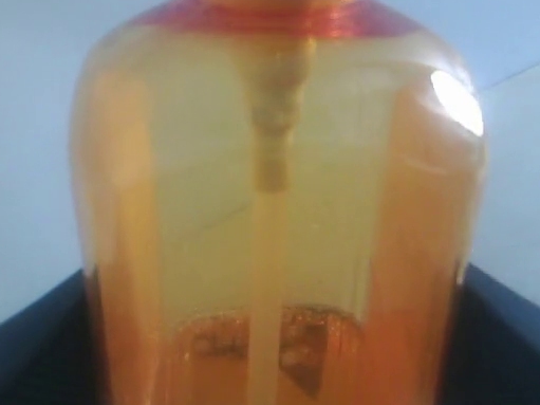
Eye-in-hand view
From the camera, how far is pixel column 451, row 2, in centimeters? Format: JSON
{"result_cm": 69.9}
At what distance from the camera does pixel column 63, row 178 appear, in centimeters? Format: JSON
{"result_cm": 48.3}
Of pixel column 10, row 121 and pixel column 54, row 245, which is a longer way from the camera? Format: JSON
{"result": "pixel column 54, row 245"}
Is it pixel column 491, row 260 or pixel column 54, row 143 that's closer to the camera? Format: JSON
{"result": "pixel column 54, row 143"}
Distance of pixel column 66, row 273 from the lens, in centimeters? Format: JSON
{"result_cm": 54.1}
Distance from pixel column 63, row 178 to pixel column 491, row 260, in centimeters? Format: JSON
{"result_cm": 44.5}
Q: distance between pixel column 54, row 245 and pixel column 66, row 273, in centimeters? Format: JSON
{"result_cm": 4.0}
